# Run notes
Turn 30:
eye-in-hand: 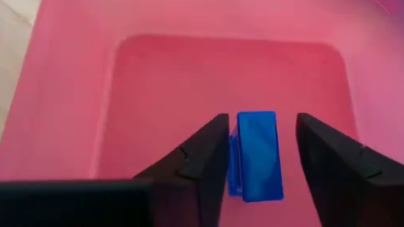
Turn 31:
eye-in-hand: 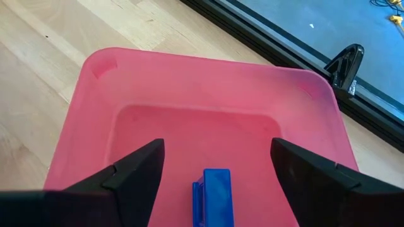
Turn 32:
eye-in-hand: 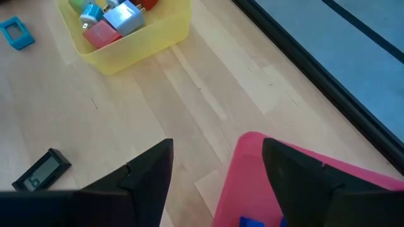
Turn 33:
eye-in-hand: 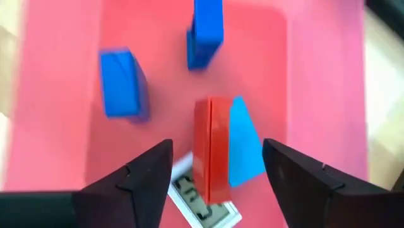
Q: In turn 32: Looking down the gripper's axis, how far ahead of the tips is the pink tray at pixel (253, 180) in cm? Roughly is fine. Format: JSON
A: {"value_cm": 13}
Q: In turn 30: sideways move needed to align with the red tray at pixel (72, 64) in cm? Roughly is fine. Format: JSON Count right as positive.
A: {"right_cm": -9}
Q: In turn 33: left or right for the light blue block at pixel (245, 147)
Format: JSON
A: {"value": "right"}
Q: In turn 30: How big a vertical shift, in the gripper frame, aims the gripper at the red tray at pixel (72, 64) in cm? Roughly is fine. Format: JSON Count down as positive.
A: {"down_cm": -2}
